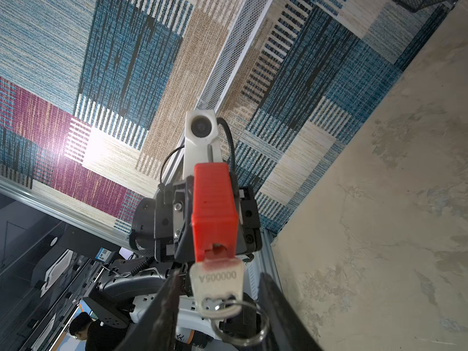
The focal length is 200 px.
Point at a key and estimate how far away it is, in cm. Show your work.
Location: (217, 275)
Edge pixels: (192, 291), (243, 286)
Size in pixels = sqrt((243 - 192)**2 + (291 - 286)**2) = 51 px
Actual size ~ 2.3 cm
Distance = focal length * actual size / size in pixels = 200 * 2.3 / 51 = 9.0 cm
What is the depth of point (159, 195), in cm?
20.0
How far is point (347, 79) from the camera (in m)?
0.53
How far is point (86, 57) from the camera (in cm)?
52.9
